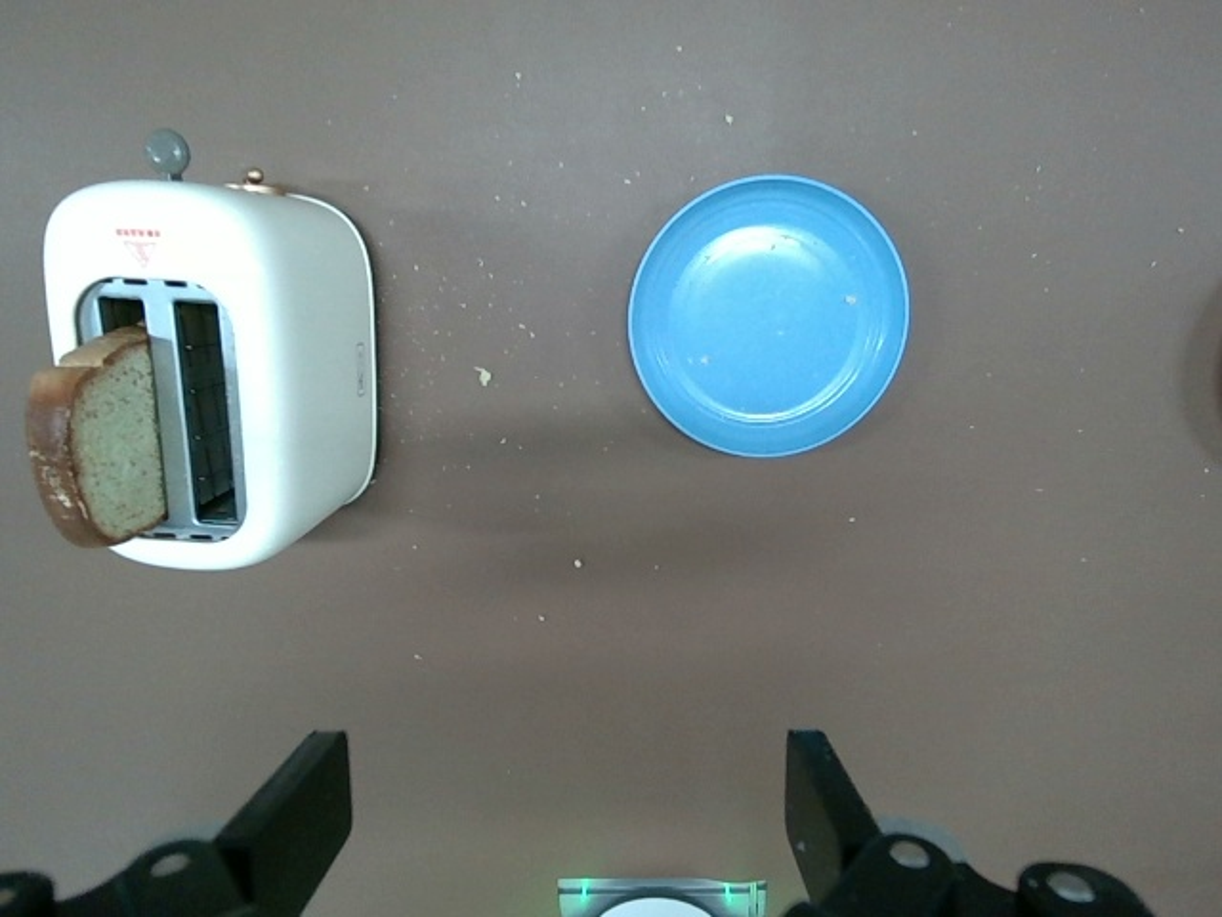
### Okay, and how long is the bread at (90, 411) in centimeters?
~10.2 cm

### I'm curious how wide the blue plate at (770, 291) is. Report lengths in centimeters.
~19.8 cm

